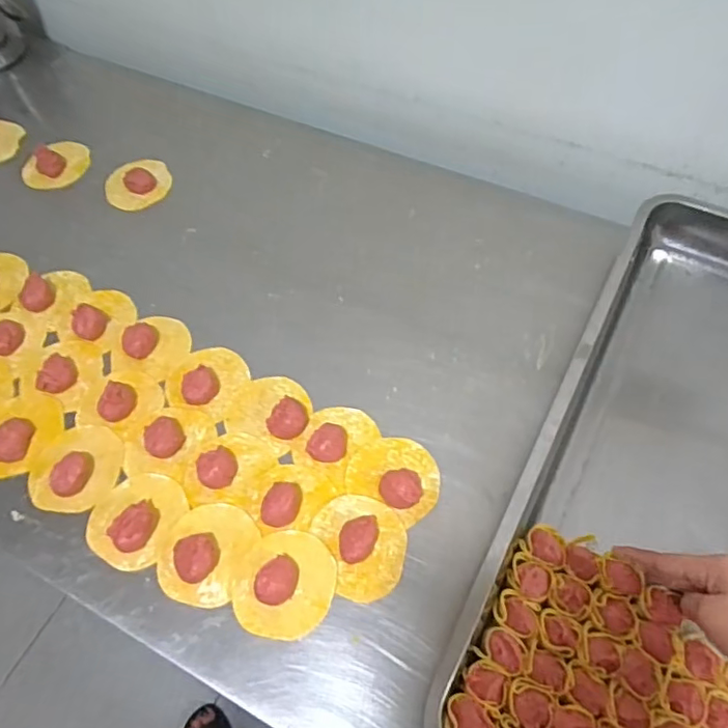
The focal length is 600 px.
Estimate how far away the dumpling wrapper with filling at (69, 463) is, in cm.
55.1
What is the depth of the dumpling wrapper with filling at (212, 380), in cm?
58.9
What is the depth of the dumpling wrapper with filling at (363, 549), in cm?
50.3
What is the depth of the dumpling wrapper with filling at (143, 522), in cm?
52.1
